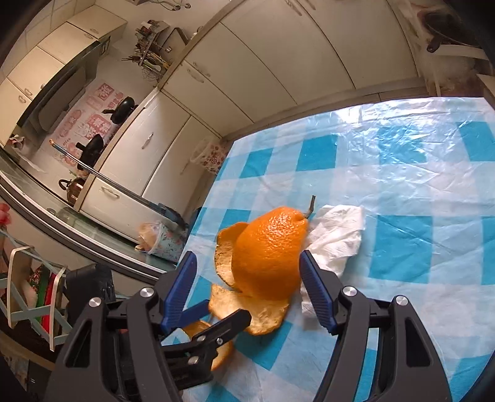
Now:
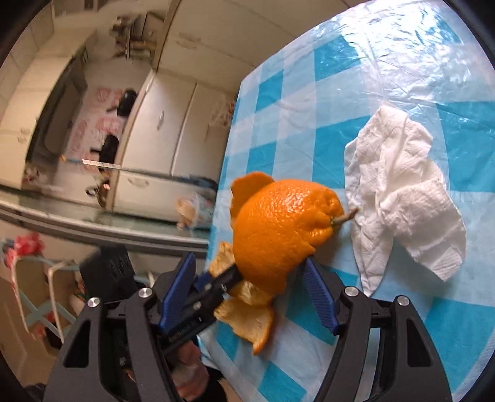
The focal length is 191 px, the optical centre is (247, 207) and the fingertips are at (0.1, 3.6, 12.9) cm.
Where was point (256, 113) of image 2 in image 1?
[240, 179]
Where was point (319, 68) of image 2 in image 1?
[301, 159]
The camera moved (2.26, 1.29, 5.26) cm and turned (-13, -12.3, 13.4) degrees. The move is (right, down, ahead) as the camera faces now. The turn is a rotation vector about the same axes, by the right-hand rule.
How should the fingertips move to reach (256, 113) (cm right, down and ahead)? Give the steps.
In image 1: (240, 179)
Lens distortion: too large to triangulate
Depth: about 26.0 cm
Right of the camera: about 1.3 cm
Down from the camera: about -14.0 cm
Offset = (right, down, depth) - fingertips = (1.3, -14.0, 26.0) - (0.1, 3.6, 12.9) = (1.2, -17.6, 13.1) cm
Between the fingers? no
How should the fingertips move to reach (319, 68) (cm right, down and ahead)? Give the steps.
In image 1: (301, 159)
Lens distortion: too large to triangulate
Depth: about 15.9 cm
Right of the camera: about 7.9 cm
Down from the camera: about -15.4 cm
Offset = (right, down, depth) - fingertips = (7.9, -15.4, 15.9) - (0.1, 3.6, 12.9) = (7.8, -19.0, 3.0) cm
Between the fingers? no
